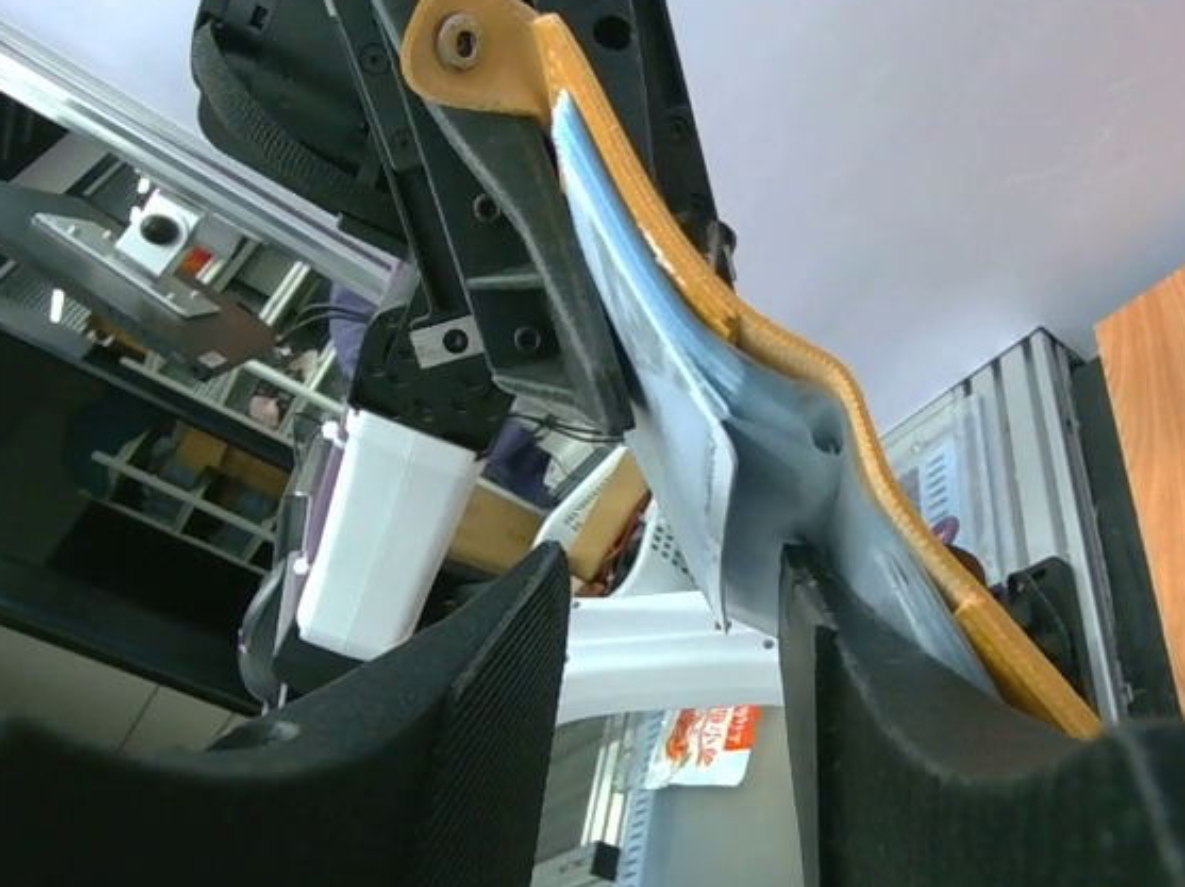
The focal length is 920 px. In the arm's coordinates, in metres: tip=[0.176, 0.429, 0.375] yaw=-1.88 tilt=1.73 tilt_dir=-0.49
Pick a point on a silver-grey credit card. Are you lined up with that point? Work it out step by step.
Silver-grey credit card: at (722, 460)
Going straight down, the gripper lands: below the picture
Gap right in the picture ≈ 0.024 m
Gap up in the picture ≈ -0.006 m, after correcting for the viewing angle (in raw pixels, the point is above the landing spot)
Picture right, in the arm's axes = (cos(yaw), sin(yaw)) = (cos(-1.88), sin(-1.88)) = (-0.304, -0.953)
Picture up, in the arm's axes = (-sin(yaw), cos(yaw)) = (0.953, -0.304)
Move = gap right * picture right + gap up * picture up = 0.024 * (-0.304, -0.953) + (-0.006) * (0.953, -0.304) = (-0.013, -0.021) m
New position = tip + move = (0.176, 0.429) + (-0.013, -0.021) = (0.163, 0.408) m
Length of the move = sqrt((-0.013)^2 + (-0.021)^2) = 0.025 m
Lined up (within 0.02 m)? 0.025 >= 0.02, so no
